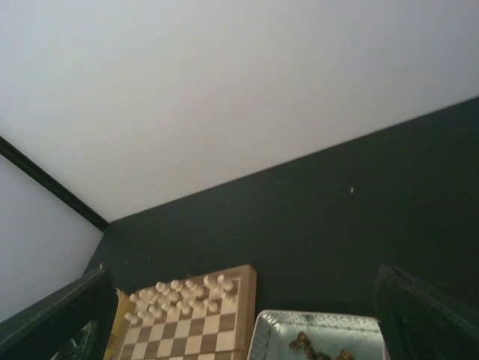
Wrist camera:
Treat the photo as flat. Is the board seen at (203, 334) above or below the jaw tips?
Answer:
The board seen at (203, 334) appears below the jaw tips in the photo.
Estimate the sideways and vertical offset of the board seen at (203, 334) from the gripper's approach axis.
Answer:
Go 6.1 centimeters left and 36.5 centimeters down.
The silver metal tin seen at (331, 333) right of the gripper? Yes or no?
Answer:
Yes.
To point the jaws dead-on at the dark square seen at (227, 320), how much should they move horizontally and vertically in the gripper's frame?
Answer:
Shift 2.3 centimeters left and 34.0 centimeters down.
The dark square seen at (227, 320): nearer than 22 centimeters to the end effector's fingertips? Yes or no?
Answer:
No.
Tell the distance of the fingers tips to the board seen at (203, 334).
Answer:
The board is 44.7 centimeters away.
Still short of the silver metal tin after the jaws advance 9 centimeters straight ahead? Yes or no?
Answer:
Yes.
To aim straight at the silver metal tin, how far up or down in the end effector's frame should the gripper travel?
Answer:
Moving 29.5 centimeters down aligns it.
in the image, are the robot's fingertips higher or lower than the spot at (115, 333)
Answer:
In the image, the robot's fingertips appear higher than the spot at (115, 333).
